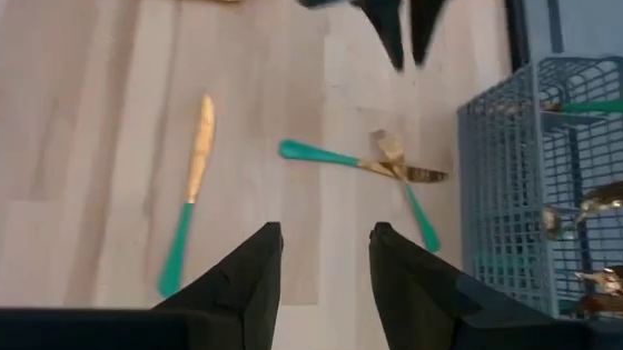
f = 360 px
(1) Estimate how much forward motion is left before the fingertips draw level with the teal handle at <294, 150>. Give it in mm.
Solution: Roughly 319 mm
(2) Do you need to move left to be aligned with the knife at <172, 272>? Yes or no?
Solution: Yes
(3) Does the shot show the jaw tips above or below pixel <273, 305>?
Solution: Above
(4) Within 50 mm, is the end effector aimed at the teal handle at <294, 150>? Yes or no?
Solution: No
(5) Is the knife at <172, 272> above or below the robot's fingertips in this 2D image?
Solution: Below
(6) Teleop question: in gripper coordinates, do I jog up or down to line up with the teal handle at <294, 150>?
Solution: Down
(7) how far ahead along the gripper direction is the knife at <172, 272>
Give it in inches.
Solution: Roughly 8.5 in
